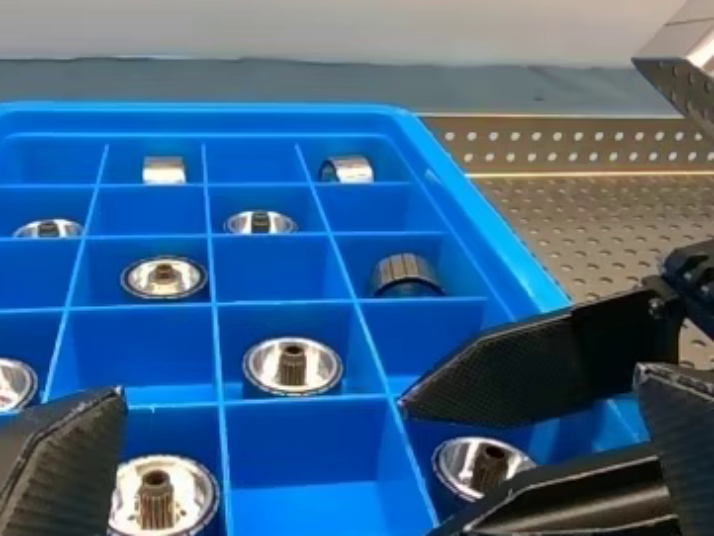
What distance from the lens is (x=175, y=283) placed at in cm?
30.1

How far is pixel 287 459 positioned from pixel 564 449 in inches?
3.23

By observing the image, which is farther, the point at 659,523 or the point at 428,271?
the point at 428,271

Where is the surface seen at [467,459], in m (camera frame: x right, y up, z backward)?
(0.032, -0.056, -0.224)

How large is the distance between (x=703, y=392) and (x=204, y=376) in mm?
217

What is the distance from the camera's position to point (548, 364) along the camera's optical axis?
20.0cm

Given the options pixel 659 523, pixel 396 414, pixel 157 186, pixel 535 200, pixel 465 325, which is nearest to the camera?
pixel 659 523

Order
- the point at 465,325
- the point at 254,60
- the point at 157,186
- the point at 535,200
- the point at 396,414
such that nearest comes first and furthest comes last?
the point at 396,414, the point at 465,325, the point at 157,186, the point at 535,200, the point at 254,60

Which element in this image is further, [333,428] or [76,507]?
[333,428]

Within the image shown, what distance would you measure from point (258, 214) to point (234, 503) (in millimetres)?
156

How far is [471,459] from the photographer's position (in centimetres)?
22.4

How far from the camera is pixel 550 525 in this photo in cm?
12.8

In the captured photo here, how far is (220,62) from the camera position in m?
0.670

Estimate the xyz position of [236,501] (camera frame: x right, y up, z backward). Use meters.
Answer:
(-0.037, -0.073, -0.235)

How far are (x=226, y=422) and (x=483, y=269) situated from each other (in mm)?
116

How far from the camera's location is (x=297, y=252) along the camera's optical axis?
1.080 feet

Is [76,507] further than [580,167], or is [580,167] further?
[580,167]

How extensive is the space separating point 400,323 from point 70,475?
213 millimetres

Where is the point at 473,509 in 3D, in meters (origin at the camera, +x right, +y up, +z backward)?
(0.022, -0.045, -0.144)

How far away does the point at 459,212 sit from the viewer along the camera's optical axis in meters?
0.322

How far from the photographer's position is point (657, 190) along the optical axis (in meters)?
0.513

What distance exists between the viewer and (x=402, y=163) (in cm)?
40.0

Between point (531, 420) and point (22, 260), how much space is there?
0.208 meters
